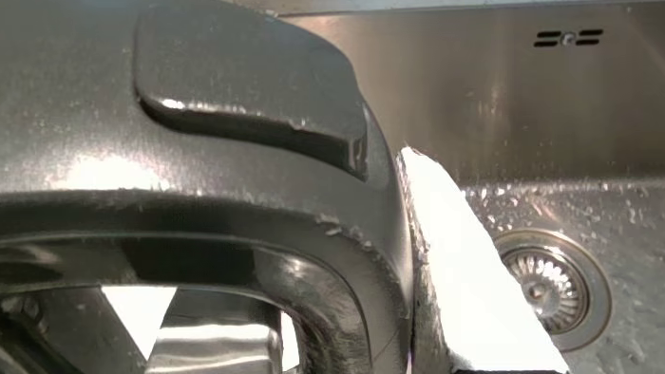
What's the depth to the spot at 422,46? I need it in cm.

46.0 cm

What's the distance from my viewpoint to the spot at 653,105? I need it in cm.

53.8 cm

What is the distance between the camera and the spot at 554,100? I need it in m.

0.523 m

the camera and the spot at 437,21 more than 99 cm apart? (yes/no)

no

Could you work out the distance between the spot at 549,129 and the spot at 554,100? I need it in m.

0.034 m

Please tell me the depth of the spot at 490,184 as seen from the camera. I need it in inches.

23.5 in

